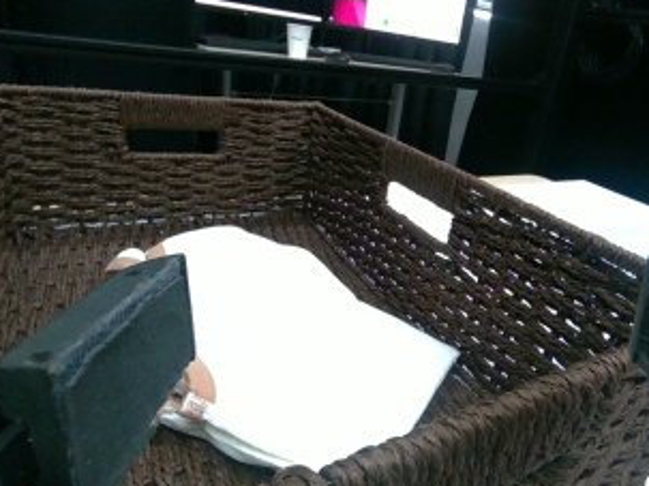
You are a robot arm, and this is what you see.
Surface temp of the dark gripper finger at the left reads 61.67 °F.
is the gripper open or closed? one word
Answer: Open
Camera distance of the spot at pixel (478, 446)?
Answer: about 4.2 inches
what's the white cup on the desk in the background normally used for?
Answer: It's normally used for holding drinks.
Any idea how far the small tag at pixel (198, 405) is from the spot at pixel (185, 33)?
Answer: about 40.1 inches
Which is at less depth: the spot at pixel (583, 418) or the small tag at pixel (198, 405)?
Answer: the spot at pixel (583, 418)
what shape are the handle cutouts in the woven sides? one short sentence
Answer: They are roughly rectangular slots.
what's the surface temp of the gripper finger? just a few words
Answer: 61.67 °F
